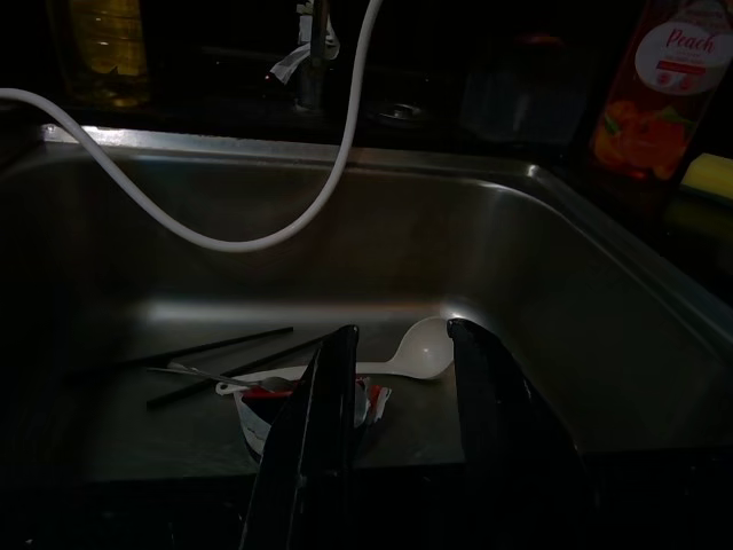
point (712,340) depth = 312 mm
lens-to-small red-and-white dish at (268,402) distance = 375 mm
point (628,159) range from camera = 460 mm
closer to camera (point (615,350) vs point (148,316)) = point (615,350)
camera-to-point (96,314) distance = 469 mm
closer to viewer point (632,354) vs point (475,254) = point (632,354)
